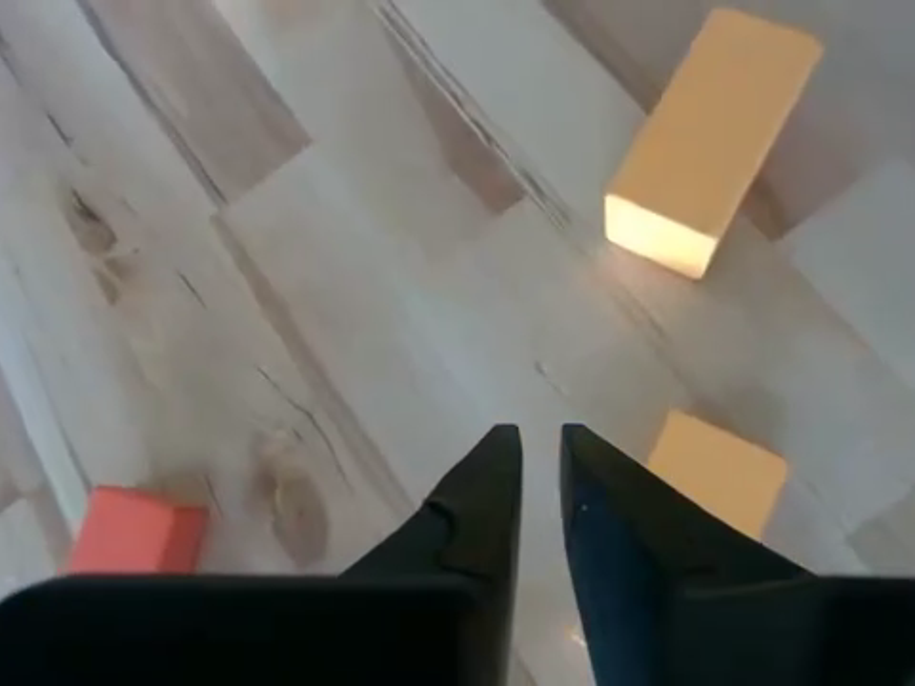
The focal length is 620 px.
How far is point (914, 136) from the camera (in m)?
0.172
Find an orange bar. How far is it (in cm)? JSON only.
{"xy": [713, 141], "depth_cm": 15.2}
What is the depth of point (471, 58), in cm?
20.6
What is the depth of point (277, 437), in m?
0.187
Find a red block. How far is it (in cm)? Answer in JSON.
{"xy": [140, 528], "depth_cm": 17.3}
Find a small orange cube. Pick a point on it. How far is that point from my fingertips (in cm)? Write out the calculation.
Where the fingertips would meet: pixel (549, 456), depth ≈ 11.0 cm
Small orange cube: pixel (715, 475), depth ≈ 15.0 cm
Ahead = object depth − fingertip depth = 15.0 − 11.0 = 4.0 cm
Right of the fingertips ≈ 4.4 cm
Down from the fingertips ≈ 1.2 cm
Straight-line distance = √(ahead² + right² + down²) = √(4.0² + 4.4² + 1.2²) = 6.1 cm
